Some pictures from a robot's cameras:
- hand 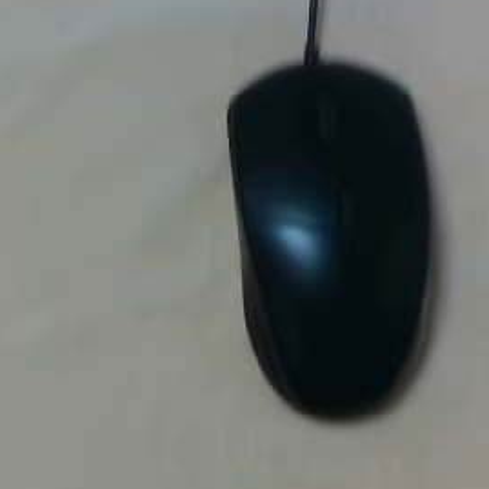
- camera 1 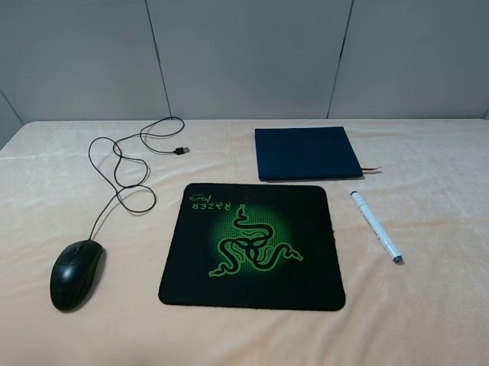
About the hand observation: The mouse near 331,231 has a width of 2 in.
